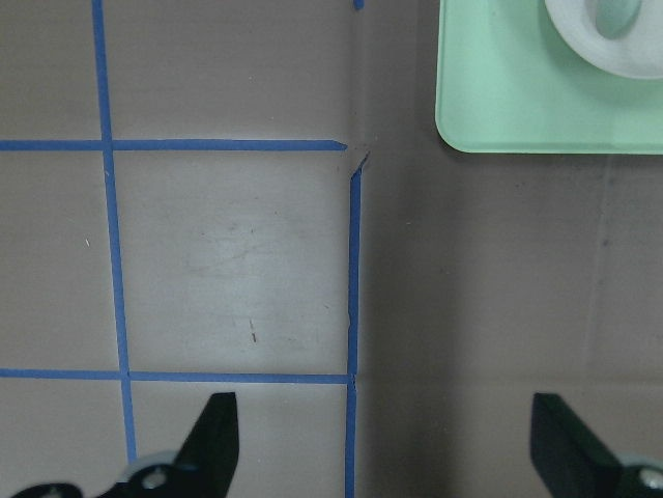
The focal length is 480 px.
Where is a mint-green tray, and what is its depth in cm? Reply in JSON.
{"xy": [516, 92], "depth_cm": 45.3}
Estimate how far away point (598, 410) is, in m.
0.515
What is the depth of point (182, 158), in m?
0.470
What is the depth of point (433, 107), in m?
0.458
